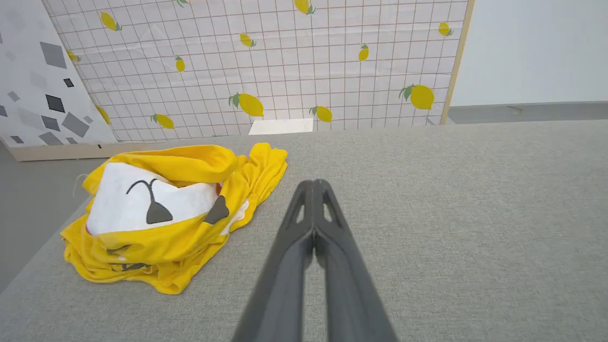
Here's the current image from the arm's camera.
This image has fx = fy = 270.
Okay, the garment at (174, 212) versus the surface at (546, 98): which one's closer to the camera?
the garment at (174, 212)
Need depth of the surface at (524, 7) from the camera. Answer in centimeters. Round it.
86 centimeters
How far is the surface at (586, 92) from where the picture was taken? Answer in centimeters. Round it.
103 centimeters
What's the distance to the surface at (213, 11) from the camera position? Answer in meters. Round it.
0.76 meters
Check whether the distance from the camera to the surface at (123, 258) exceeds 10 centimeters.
yes
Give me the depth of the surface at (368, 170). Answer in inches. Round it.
13 inches
